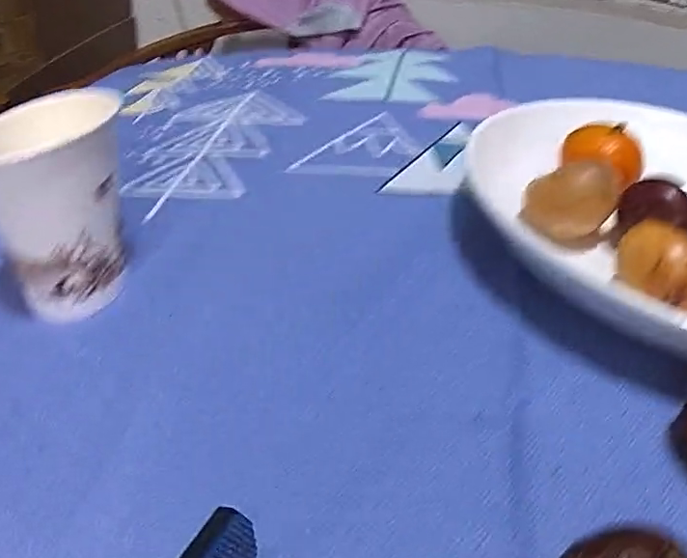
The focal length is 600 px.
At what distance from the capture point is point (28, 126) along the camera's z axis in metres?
0.242

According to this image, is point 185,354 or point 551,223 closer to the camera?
point 185,354

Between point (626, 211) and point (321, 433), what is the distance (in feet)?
0.537

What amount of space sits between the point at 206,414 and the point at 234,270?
0.086 meters

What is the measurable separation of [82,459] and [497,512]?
141 mm

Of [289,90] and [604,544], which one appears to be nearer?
[604,544]

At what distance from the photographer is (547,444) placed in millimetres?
182

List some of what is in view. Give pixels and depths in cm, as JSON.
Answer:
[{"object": "paper cup", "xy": [51, 207], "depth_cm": 21.7}]

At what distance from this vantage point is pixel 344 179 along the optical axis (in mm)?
340

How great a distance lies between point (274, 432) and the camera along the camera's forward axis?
193 mm

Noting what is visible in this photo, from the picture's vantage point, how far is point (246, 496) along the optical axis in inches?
6.83

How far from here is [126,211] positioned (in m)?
0.327

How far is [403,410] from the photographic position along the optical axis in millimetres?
198

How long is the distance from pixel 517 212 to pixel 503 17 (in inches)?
46.59

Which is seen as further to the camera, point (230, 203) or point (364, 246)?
point (230, 203)

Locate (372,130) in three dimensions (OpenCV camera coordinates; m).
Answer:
(0.017, -0.101, 0.397)

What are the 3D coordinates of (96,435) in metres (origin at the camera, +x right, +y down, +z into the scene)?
(-0.091, 0.052, 0.195)

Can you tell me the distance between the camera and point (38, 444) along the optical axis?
0.192 m
